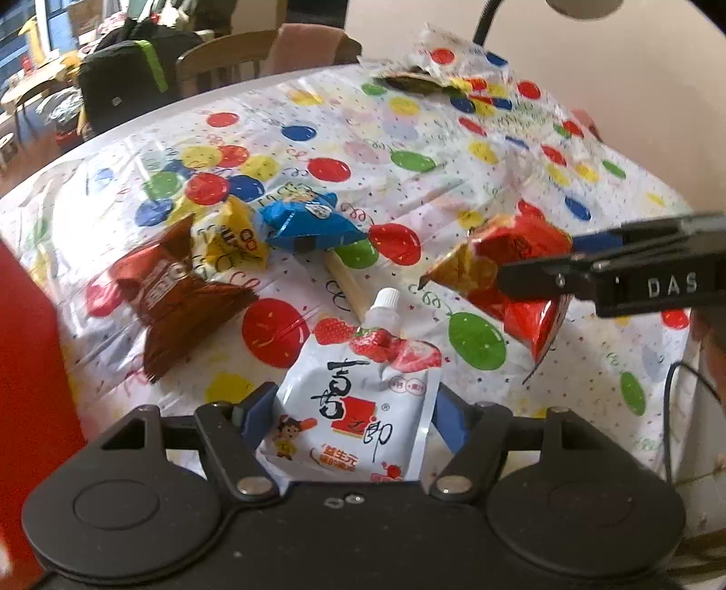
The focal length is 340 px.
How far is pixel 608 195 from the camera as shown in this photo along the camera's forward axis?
0.399 meters

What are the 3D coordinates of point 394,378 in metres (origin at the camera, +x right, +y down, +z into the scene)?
(0.016, 0.029, 0.143)

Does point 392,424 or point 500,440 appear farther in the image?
point 392,424

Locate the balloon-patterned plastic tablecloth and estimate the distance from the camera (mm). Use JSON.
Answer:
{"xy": [409, 136], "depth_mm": 386}

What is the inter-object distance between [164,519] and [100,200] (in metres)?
0.359

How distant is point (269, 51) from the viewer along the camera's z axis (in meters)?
0.625

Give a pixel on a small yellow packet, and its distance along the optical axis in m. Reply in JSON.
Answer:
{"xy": [232, 236], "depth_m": 0.230}

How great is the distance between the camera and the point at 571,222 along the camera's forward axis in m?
0.354

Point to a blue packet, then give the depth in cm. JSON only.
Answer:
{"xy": [309, 223], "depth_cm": 22.3}

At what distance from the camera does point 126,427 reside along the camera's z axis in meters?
0.073

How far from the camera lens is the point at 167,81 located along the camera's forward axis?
3.999 ft

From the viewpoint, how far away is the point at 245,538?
0.150ft

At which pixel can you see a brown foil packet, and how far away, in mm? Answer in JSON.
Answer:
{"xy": [177, 291], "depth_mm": 177}

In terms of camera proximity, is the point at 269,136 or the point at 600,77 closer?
the point at 269,136

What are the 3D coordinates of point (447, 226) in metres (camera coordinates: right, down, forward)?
(0.084, -0.077, 0.300)

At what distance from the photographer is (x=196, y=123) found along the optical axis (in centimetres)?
35.7

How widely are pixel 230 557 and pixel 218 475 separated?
23mm

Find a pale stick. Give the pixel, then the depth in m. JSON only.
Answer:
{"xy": [347, 286], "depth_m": 0.249}

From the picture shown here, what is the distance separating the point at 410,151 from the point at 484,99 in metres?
0.276

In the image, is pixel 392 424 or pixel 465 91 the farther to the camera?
pixel 465 91

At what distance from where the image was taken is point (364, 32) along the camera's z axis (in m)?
0.838

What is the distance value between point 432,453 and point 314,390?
100mm
